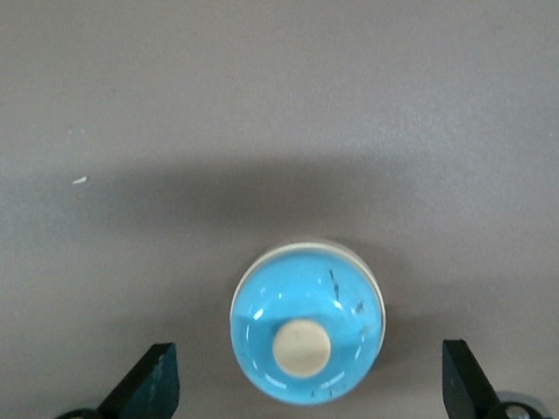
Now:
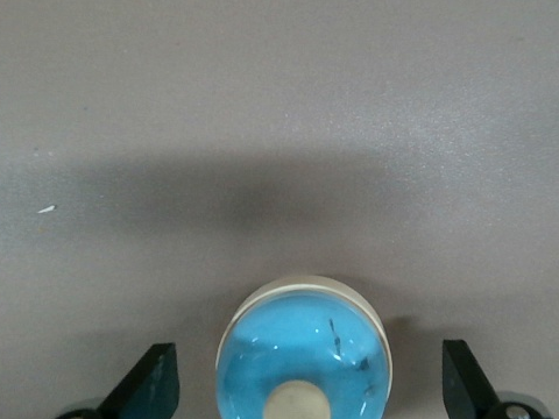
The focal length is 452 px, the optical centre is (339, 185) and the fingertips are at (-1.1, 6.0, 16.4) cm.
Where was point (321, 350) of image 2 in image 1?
[323, 297]
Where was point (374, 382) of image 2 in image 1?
[368, 323]
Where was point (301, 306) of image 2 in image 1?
[304, 261]
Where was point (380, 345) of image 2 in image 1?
[374, 294]
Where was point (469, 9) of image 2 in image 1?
[453, 1]
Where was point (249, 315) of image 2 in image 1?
[258, 271]
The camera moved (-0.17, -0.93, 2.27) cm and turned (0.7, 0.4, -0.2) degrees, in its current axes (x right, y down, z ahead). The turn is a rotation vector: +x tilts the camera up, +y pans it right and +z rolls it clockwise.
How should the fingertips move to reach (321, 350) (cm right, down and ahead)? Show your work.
Match in image 1: (323, 297)
Lens distortion: small
Corrected for the turn = (323, 297) rotated by (-0.7, -0.4, 0.2) degrees = (319, 303)
Parallax in y = 303 - 350 = -47 px
Pixels from centre = 303 - 185 = 118 px
Depth = (focal length × move down - pixels from centre × move ahead) / parallax = (452 × (-0.93) - 118 × 2.27) / (-47) = (-420.36 - 267.86) / (-47) = -688.22 / (-47) = 14.6 cm
Right of the camera = (x - centre x) × depth / focal length = (321 - 339) × 14.6 / 452 = -0.6 cm
Down from the camera = (y - centre y) × depth / focal length = (350 - 185) × 14.6 / 452 = 5.3 cm
Offset = (right, down, depth) - fingertips = (-0.6, 5.3, 14.6) - (-1.1, 6.0, 16.4) = (0.5, -0.7, -1.8) cm
Is that point where the fingertips would close? yes
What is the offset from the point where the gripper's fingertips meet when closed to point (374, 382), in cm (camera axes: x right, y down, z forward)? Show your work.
Match in image 1: (368, 323)
Lens distortion: small
Corrected for the turn = (368, 323) rotated by (-0.7, -0.4, 0.2) degrees = (364, 329)
Parallax in y = 329 - 382 = -53 px
Pixels from centre = 329 - 185 = 144 px
Depth = (focal length × move down - pixels from centre × move ahead) / parallax = (452 × (-0.93) - 144 × 2.27) / (-53) = (-420.36 - 326.88) / (-53) = -747.24 / (-53) = 14.1 cm
Right of the camera = (x - centre x) × depth / focal length = (374 - 339) × 14.1 / 452 = 1.1 cm
Down from the camera = (y - centre y) × depth / focal length = (382 - 185) × 14.1 / 452 = 6.1 cm
Offset = (right, down, depth) - fingertips = (1.1, 6.1, 14.1) - (-1.1, 6.0, 16.4) = (2.2, 0.1, -2.3) cm
Is that point where the fingertips would close? maybe
